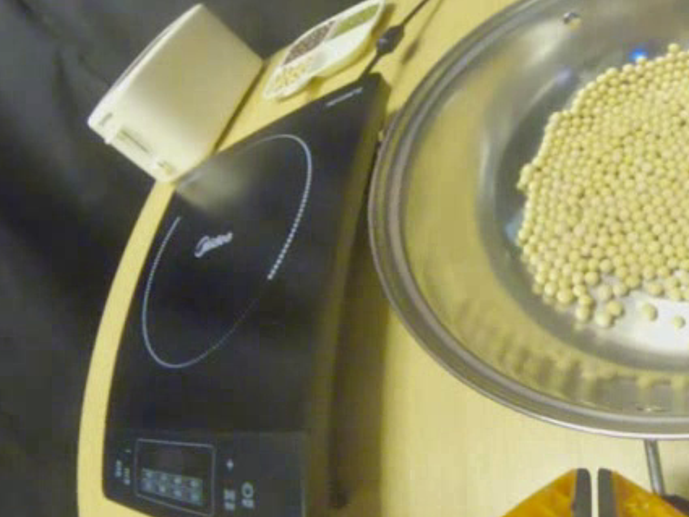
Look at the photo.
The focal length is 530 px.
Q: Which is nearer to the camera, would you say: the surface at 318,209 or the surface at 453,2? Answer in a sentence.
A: Checking the surface at 318,209 against the surface at 453,2, the one with less depth is the surface at 318,209.
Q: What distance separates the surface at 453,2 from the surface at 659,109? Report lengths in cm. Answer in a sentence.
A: Going straight from the surface at 453,2 to the surface at 659,109 covers 37cm.
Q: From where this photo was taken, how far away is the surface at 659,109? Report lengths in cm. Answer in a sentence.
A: Looking through the camera, the surface at 659,109 is about 23cm away.
